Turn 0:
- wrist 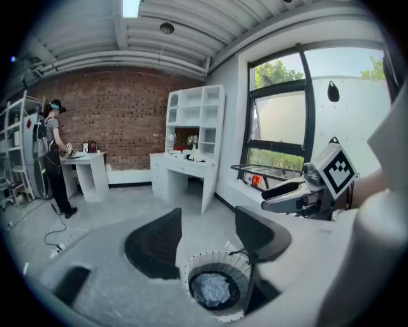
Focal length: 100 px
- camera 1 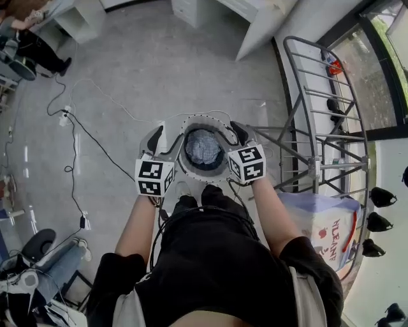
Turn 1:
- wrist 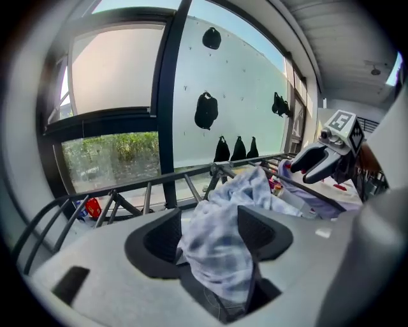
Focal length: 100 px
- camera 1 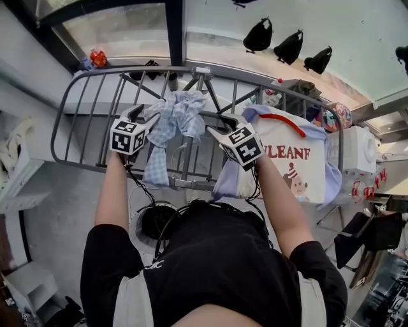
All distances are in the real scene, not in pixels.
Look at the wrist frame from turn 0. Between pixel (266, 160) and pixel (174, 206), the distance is 159 centimeters.
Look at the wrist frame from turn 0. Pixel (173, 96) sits 157 centimeters from the camera.
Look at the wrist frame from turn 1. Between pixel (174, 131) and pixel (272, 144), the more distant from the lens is pixel (272, 144).
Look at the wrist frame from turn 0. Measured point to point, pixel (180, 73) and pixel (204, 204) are 274 centimeters apart.
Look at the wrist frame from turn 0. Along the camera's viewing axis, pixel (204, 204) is 132 centimeters out.
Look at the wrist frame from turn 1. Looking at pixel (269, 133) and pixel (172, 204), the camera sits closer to pixel (172, 204).
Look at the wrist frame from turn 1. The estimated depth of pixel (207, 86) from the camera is 58 centimeters.
